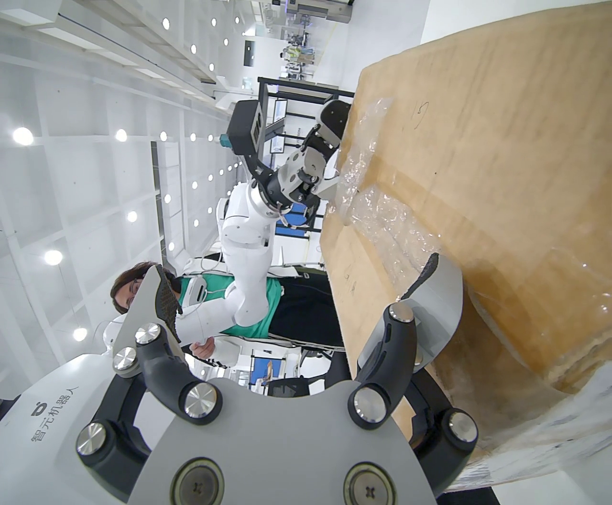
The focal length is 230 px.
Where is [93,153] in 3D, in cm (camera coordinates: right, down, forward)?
(-293.8, -140.5, 327.4)

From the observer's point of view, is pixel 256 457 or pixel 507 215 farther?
pixel 507 215

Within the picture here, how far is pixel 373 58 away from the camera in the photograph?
8.384ft

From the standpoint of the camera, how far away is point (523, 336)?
7.0 cm

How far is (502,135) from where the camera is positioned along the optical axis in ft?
0.272

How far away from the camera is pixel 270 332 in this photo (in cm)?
122.4

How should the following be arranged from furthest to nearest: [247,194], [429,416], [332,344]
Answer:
[332,344], [247,194], [429,416]

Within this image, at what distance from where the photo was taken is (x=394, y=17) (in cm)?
202.2

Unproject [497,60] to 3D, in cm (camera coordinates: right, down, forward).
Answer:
(8.7, -7.9, 8.4)

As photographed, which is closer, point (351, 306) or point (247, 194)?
point (351, 306)

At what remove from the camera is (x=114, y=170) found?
3632mm

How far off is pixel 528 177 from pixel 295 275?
1307mm

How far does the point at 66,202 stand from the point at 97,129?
116.3 cm

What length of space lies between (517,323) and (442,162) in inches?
3.45

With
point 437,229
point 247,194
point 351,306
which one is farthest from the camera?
point 247,194

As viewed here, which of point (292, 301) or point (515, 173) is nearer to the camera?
point (515, 173)

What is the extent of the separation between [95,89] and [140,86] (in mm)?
875

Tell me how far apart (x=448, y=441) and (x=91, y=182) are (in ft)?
15.029

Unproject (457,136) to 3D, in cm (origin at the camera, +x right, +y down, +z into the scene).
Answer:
(8.4, -5.7, 11.0)

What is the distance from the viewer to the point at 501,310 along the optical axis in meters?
0.079

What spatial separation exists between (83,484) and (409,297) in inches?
16.13

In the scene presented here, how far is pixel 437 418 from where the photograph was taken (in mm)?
72

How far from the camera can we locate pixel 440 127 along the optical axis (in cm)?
12.3
